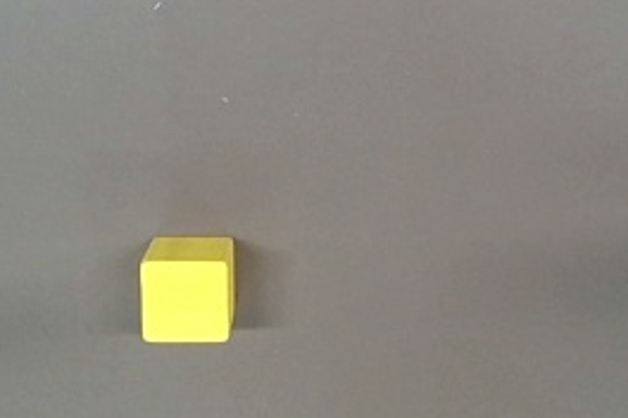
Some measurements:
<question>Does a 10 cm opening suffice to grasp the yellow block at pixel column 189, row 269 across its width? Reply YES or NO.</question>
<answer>YES</answer>
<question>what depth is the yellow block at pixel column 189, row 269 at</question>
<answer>526 mm.</answer>
